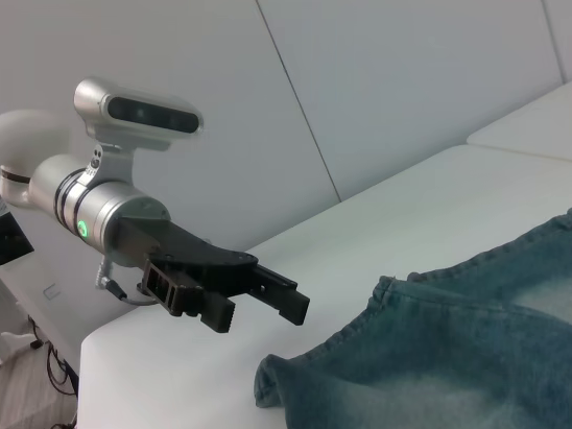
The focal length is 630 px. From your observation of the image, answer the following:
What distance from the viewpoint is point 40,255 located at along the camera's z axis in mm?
829

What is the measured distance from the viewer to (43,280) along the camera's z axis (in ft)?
5.391

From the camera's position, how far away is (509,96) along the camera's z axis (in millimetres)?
935

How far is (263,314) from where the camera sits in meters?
0.672

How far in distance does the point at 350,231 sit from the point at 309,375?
1.060 ft

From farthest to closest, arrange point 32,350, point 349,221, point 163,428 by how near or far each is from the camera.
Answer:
point 32,350 → point 349,221 → point 163,428

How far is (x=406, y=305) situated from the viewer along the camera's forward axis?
1.736ft

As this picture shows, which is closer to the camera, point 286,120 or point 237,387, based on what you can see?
point 237,387

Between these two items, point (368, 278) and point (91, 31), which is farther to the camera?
point (91, 31)

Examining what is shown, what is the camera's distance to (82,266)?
2.761 feet

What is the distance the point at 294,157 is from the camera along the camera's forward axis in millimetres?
879

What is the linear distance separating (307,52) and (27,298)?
1162 mm

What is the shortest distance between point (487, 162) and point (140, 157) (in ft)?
1.458

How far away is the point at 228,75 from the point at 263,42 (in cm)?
6.3

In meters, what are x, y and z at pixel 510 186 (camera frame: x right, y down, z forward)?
(0.251, -0.031, 0.700)

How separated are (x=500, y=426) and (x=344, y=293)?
0.265m

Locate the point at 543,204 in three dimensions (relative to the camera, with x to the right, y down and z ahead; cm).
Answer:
(25.7, -1.0, 62.7)

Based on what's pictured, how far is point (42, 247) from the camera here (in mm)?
829

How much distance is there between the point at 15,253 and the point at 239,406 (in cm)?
127.1

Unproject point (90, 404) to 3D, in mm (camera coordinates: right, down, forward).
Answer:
(-199, 194, 656)

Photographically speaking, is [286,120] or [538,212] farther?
[286,120]

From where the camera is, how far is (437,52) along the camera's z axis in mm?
888

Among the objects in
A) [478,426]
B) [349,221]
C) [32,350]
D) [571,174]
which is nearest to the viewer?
[478,426]
